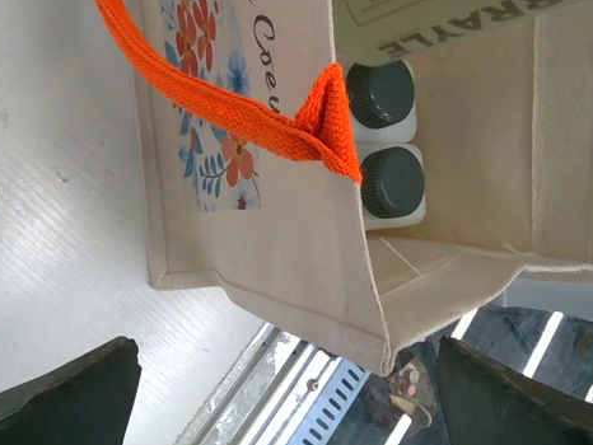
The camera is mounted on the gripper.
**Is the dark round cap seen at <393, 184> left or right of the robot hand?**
Right

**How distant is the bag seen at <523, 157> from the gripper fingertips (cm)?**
Around 17.5 cm

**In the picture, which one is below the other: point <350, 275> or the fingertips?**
The fingertips

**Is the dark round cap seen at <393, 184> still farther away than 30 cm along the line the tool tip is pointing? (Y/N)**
N

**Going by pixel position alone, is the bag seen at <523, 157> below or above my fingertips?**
Above

